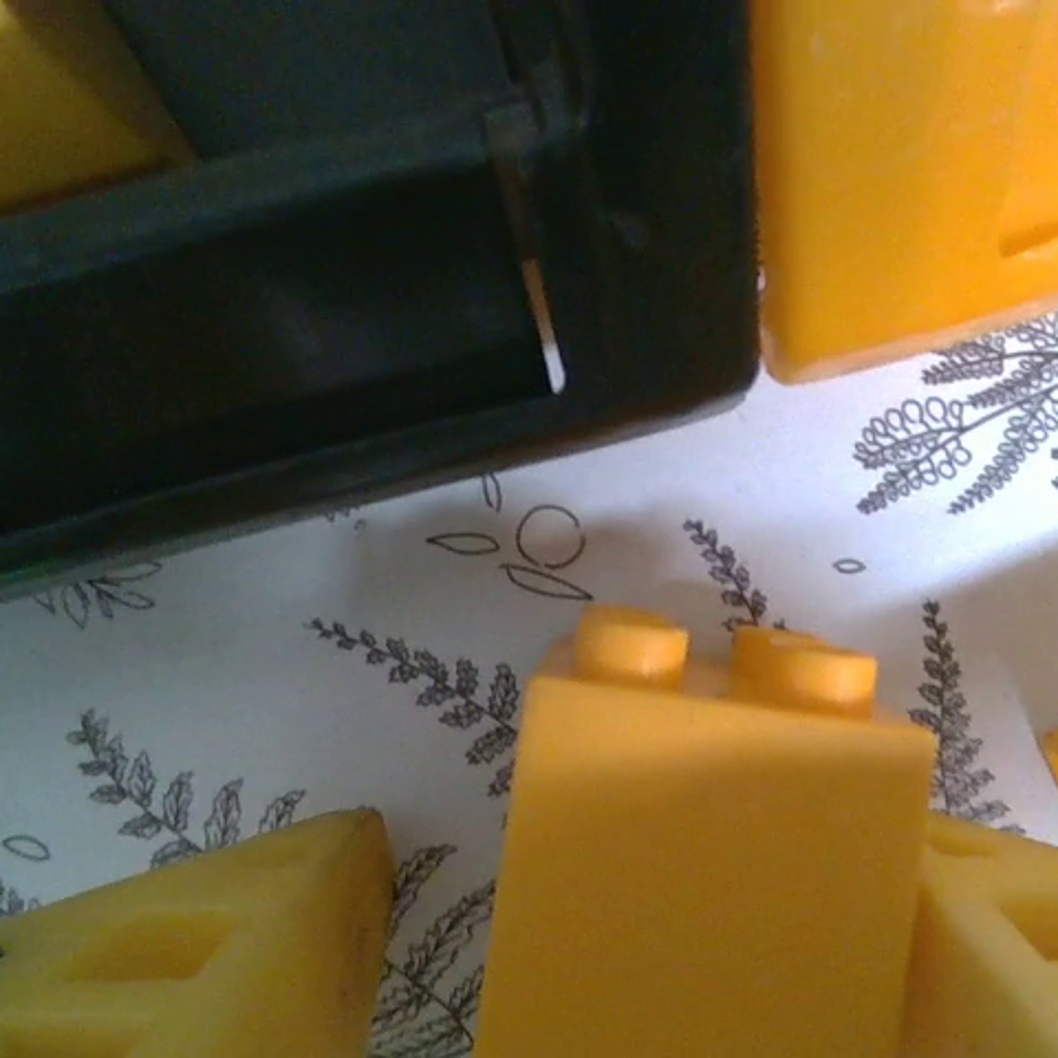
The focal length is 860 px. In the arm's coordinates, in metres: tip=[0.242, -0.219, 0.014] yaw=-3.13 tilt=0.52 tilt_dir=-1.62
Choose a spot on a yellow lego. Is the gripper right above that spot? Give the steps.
Yellow lego: pixel (708, 887)
Spot straight below the gripper: (616, 844)
Gap right in the picture ≈ 0.006 m
Gap up in the picture ≈ 0.005 m (as if seen from straight overhead; perspective puts the point's pixel below the landing spot)
Picture right, in the arm's axes = (cos(yaw), sin(yaw)) = (cos(-3.13), sin(-3.13)) = (-1.000, -0.012)
Picture up, in the arm's axes = (-sin(yaw), cos(yaw)) = (0.012, -1.000)
Move = gap right × picture right + gap up × picture up = 0.006 × (-1.000, -0.012) + 0.005 × (0.012, -1.000) = (-0.006, -0.005) m
New position = tip + move = (0.242, -0.219) + (-0.006, -0.005) = (0.236, -0.224) m
Distance to move = √((-0.006)² + (-0.005)²) = 0.008 m
Lined up (within 0.02 m)? 0.008 < 0.02, so yes
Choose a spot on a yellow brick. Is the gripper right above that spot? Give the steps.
Yellow brick: pixel (23, 100)
Spot straight below the gripper: (616, 844)
Gap right in the picture ≈ -0.045 m
Gap up in the picture ≈ 0.066 m
Picture right, in the arm's axes = (cos(yaw), sin(yaw)) = (cos(-3.13), sin(-3.13)) = (-1.000, -0.012)
Picture up, in the arm's axes = (-sin(yaw), cos(yaw)) = (0.012, -1.000)
Move = gap right × picture right + gap up × picture up = -0.045 × (-1.000, -0.012) + 0.066 × (0.012, -1.000) = (0.046, -0.065) m
New position = tip + move = (0.242, -0.219) + (0.046, -0.065) = (0.288, -0.284) m
Distance to move = √(0.046² + (-0.065)²) = 0.080 m
Lined up (within 0.02 m)? 0.080 ≥ 0.02, so no
